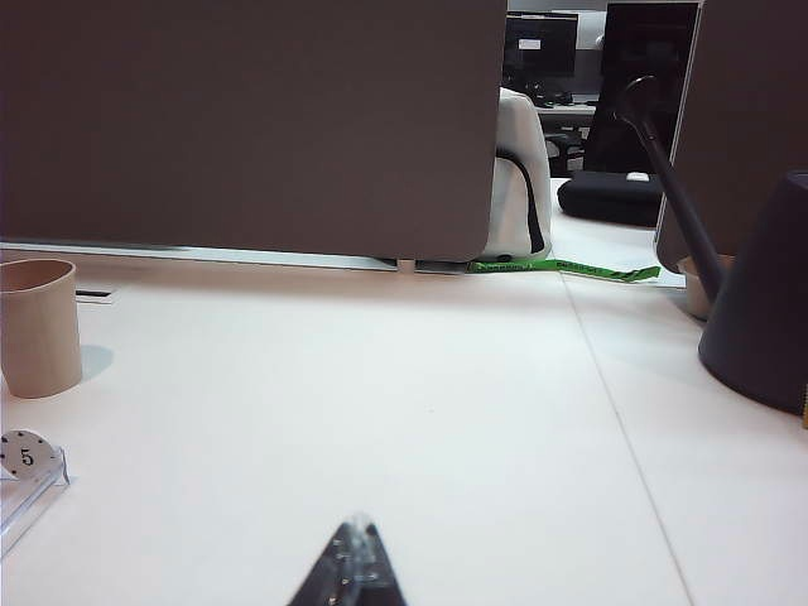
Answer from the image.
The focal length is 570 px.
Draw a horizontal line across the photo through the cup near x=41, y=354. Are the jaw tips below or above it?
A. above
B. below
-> B
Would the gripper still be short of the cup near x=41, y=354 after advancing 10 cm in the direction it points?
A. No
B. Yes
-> B
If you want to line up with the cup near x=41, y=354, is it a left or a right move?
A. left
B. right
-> A
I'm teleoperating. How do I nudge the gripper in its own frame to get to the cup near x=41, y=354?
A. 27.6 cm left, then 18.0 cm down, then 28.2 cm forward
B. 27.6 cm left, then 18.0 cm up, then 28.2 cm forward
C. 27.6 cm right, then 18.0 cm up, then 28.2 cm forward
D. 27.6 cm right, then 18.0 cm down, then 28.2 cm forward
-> A
